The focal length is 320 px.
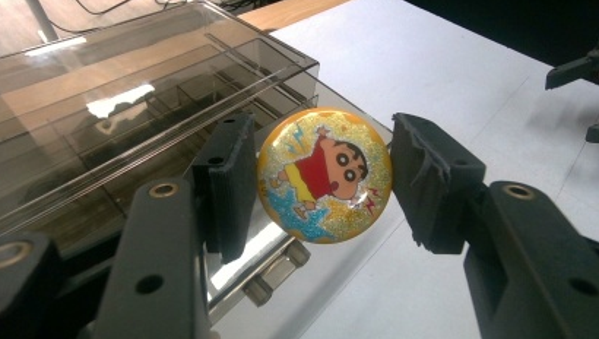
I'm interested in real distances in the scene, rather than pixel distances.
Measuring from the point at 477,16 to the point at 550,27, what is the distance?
0.396 ft

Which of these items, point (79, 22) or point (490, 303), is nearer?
point (490, 303)

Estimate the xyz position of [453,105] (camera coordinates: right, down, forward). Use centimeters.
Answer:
(18.6, -7.7, 38.0)

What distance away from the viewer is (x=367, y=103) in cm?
36.5

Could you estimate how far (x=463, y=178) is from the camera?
0.07 m

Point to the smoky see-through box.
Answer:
(139, 86)

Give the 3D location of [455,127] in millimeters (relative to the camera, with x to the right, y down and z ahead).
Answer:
(175, -47, 354)

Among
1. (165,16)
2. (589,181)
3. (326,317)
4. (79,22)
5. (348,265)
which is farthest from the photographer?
(79,22)

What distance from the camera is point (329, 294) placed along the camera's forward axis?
224mm

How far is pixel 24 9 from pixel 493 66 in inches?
82.37

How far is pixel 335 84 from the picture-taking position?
1.257ft

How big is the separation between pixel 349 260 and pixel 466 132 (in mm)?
216

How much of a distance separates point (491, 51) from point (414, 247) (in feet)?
1.27

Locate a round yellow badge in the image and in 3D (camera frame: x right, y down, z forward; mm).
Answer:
[325,174], at (7, 1, 92)

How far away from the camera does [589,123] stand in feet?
1.26

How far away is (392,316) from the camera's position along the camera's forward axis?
0.22 meters

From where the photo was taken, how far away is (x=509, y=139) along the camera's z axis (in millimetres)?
351

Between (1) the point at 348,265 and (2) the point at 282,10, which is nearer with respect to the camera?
(1) the point at 348,265

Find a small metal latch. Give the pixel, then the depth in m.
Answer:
(275, 273), 0.145 m

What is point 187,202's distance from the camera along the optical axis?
2.79 inches
